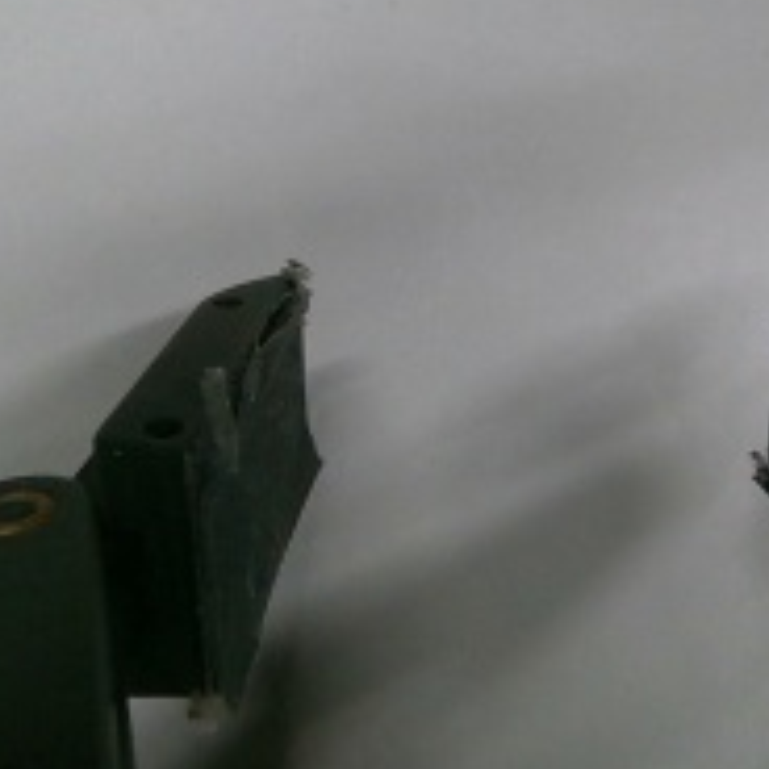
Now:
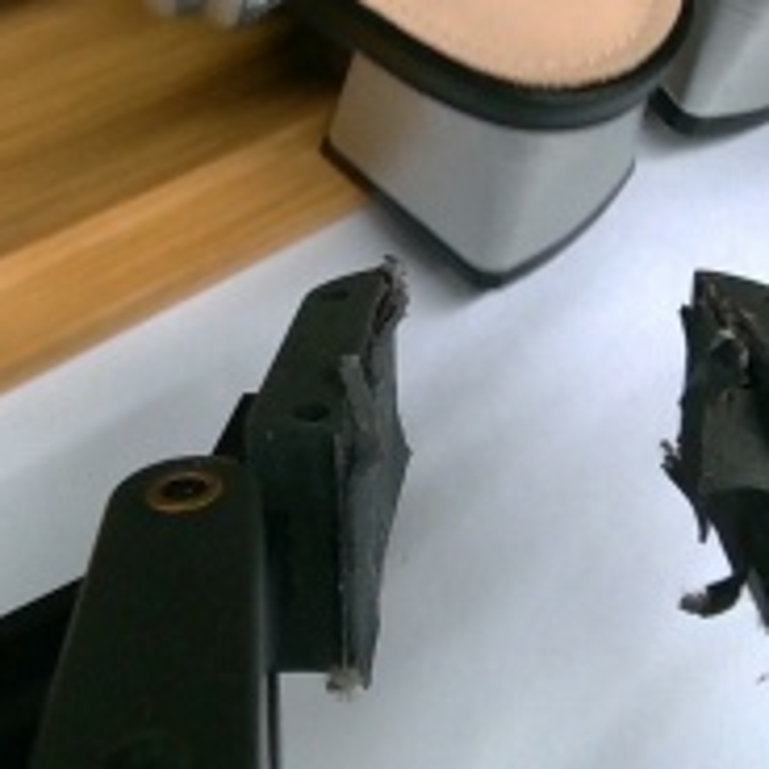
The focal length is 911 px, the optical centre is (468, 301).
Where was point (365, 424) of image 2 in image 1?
on the gripper
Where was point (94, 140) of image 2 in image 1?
out of view
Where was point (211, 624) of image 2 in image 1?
on the gripper
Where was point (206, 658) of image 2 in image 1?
on the gripper
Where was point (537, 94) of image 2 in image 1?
out of view
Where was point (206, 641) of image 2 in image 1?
on the gripper
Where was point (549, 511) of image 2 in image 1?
out of view
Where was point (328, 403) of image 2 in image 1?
on the gripper
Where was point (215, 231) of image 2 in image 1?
out of view
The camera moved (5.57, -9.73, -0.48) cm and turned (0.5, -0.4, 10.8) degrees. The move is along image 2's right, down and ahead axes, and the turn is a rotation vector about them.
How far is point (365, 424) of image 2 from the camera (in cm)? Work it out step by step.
Same point in image 1: it moves with the camera, so can't triangulate
Estimated depth ~ 8.5 cm
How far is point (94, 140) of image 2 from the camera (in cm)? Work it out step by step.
Same point in image 1: out of view, so can't triangulate
Estimated depth ~ 18.9 cm
